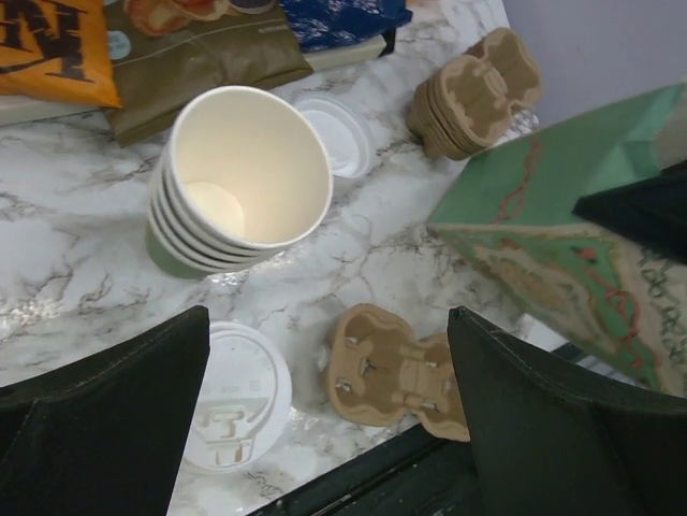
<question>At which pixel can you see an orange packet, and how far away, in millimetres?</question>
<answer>(48,48), 277 mm</answer>
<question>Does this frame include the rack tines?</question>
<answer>no</answer>
